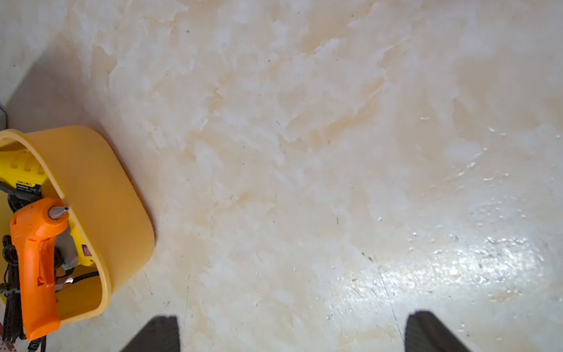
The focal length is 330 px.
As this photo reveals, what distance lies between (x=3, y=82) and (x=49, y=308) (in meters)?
0.245

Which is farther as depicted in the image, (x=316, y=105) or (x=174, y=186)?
(x=174, y=186)

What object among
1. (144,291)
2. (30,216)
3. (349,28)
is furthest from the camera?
(144,291)

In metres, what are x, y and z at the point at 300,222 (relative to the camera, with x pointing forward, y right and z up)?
(0.249, 0.014, -0.031)

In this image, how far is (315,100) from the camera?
0.211 meters

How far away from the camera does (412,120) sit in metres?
0.188

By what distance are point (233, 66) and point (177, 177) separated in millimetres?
112

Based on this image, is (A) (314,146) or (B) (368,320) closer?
(A) (314,146)

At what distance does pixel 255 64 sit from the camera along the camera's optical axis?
22.2 centimetres

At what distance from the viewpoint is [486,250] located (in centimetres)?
19.5

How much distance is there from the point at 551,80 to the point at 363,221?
124 millimetres

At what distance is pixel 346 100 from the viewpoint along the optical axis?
7.95 inches

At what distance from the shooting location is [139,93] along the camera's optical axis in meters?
0.282

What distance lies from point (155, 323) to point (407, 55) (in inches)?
6.56

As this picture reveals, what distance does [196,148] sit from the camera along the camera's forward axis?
27.2cm

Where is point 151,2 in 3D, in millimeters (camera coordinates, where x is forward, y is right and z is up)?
(245, -98, 123)

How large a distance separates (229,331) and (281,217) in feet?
0.468

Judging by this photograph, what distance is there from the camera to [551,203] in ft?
0.562

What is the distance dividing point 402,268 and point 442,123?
9.4cm

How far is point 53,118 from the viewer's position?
35.3cm

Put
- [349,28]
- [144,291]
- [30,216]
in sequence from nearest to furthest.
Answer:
[349,28] → [30,216] → [144,291]

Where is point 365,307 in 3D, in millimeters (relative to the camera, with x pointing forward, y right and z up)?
(248, 62, -88)
